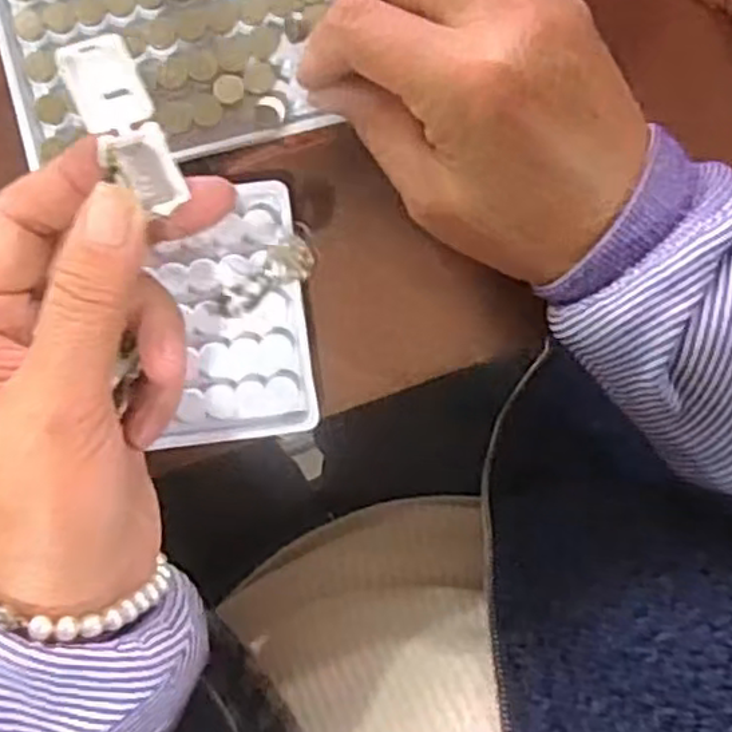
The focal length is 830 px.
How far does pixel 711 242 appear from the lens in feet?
0.819

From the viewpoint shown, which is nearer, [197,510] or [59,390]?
[59,390]

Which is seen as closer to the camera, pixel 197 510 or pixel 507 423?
pixel 507 423

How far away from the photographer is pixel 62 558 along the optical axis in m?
0.226

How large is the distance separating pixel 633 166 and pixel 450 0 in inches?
2.96

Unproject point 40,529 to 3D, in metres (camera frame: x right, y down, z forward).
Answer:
(-0.089, 0.044, 0.221)

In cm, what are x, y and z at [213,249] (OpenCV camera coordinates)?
(-5.9, -4.5, 31.0)

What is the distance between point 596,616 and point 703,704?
4.4 cm

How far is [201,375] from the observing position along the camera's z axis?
1.021 feet

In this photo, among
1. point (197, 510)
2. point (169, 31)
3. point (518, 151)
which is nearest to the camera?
point (518, 151)

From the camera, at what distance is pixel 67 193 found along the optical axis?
235mm

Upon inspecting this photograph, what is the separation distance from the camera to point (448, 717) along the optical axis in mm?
296

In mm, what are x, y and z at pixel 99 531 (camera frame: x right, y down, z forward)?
(-75, 46, 230)

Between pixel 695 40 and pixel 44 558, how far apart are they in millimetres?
299

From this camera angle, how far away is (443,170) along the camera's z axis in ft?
0.853

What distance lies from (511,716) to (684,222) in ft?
0.520

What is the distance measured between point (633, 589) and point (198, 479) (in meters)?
0.330

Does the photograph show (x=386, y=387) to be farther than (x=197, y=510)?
No

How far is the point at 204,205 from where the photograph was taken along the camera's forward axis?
9.50 inches

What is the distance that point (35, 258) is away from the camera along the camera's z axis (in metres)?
0.236

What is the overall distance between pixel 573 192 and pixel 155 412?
14.4cm

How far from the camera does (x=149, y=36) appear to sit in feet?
0.957

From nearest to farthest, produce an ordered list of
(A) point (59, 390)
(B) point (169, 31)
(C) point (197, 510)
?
(A) point (59, 390) < (B) point (169, 31) < (C) point (197, 510)
